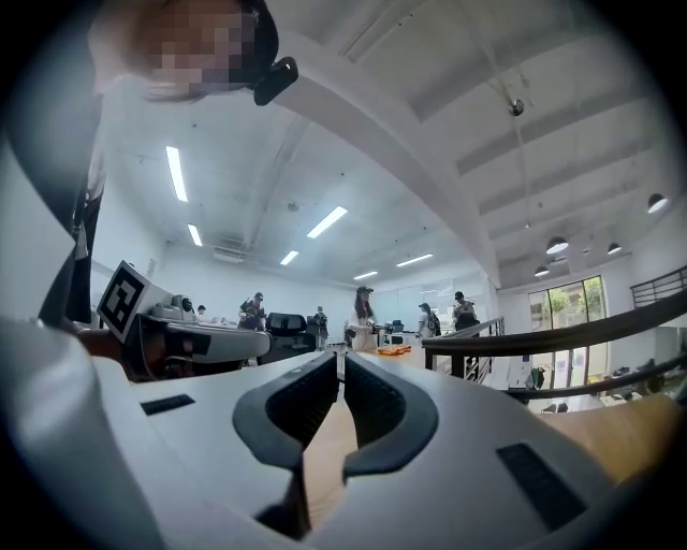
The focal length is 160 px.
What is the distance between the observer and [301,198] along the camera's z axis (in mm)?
3470

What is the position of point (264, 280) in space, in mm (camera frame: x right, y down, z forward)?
(-2839, 319, 5603)

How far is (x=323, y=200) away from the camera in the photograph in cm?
358.4

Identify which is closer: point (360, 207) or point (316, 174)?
point (316, 174)

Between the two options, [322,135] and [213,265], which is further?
[213,265]

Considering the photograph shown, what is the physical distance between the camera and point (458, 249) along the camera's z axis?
4799mm

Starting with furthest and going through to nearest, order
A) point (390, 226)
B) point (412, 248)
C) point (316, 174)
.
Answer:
1. point (412, 248)
2. point (390, 226)
3. point (316, 174)

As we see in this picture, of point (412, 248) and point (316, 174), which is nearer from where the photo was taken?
point (316, 174)

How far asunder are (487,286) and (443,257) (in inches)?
69.97

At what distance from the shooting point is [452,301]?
4.713m

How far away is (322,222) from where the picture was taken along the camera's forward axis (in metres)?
3.001

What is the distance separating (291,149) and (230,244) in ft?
13.504

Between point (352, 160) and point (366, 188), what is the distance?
775 mm

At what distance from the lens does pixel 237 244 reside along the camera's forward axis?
16.207 ft

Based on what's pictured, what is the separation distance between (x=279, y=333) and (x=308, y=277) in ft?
17.427

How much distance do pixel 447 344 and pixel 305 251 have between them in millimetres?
5812

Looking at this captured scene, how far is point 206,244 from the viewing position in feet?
14.088

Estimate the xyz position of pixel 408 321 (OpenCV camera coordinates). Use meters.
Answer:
(2.381, 1.778, 5.437)

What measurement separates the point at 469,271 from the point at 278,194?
5943 millimetres

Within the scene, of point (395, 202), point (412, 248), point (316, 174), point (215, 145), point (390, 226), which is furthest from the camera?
point (412, 248)

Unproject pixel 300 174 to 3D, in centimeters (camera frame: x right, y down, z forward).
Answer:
(-82.0, -190.9, 283.5)

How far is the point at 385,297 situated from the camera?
6300 millimetres

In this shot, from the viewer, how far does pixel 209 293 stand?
4466mm
